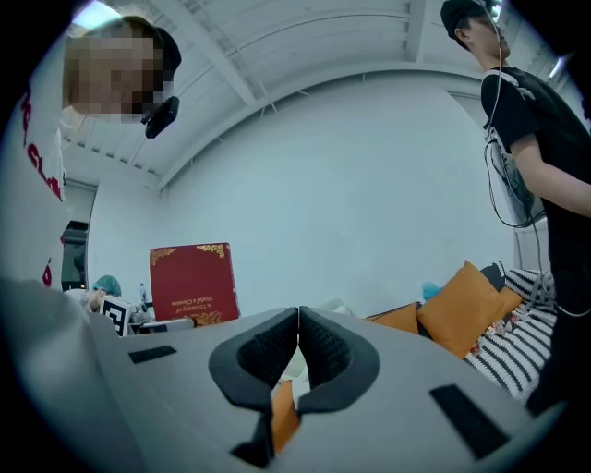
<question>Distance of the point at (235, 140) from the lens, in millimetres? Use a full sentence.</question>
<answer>From the lens, the point at (235, 140) is about 1394 mm away.</answer>
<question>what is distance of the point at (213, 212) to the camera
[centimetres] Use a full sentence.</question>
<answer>The point at (213, 212) is at a depth of 133.9 cm.</answer>
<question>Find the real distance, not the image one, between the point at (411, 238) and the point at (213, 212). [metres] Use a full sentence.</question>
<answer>As the crow flies, the point at (411, 238) to the point at (213, 212) is 1.760 m.</answer>
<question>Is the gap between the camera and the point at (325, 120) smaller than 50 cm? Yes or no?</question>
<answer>No.</answer>
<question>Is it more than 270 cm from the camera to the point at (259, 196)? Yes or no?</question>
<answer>No.</answer>
